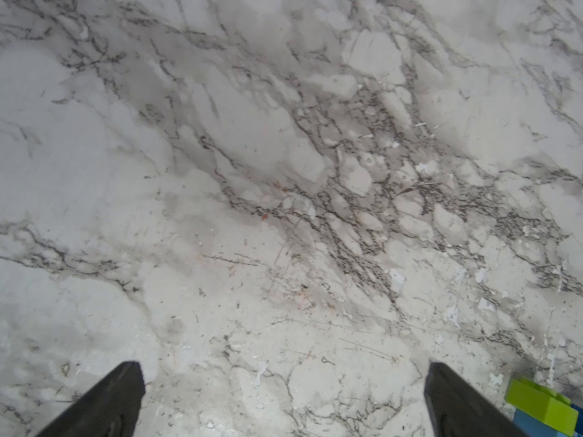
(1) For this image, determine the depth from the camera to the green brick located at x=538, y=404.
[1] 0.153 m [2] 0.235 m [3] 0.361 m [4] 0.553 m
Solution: 2
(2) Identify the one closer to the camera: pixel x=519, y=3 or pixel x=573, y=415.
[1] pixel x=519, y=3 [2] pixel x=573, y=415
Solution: 2
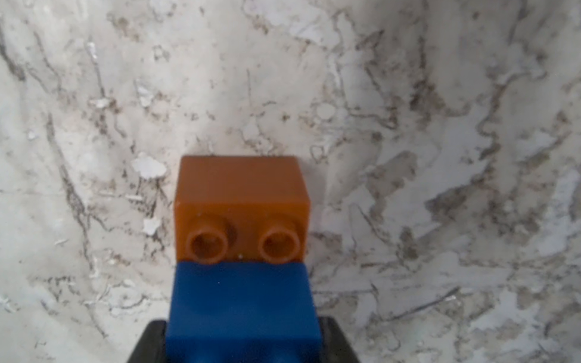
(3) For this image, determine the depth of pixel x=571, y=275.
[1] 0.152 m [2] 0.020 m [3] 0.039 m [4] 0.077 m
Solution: 1
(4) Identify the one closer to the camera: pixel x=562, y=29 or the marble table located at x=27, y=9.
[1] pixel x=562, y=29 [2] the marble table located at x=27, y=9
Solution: 2
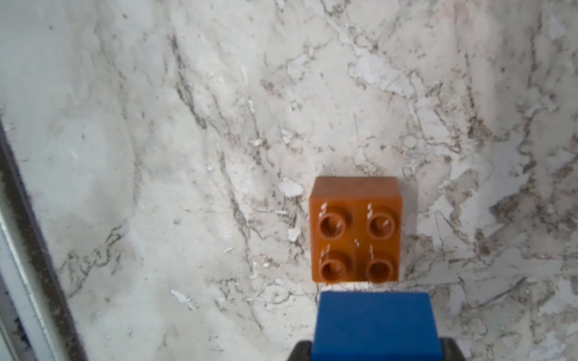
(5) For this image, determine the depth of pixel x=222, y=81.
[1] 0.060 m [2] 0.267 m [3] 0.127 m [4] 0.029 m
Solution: 3
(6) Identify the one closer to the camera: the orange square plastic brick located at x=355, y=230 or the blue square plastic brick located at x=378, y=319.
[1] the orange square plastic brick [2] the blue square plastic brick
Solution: 2
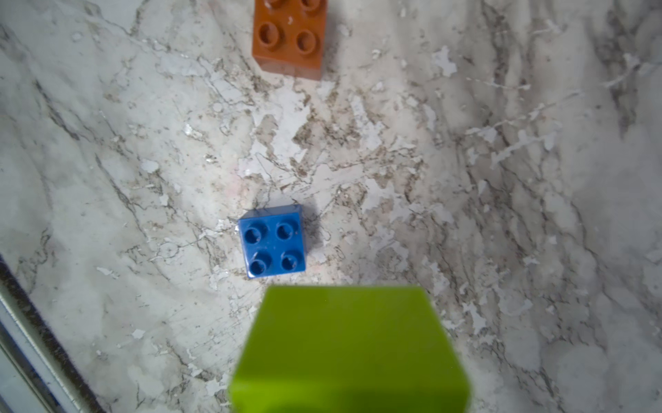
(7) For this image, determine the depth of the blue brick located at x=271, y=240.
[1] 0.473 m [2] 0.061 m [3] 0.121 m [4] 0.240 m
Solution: 3
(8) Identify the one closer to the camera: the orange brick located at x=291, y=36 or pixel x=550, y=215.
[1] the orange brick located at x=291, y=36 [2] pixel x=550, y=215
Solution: 1
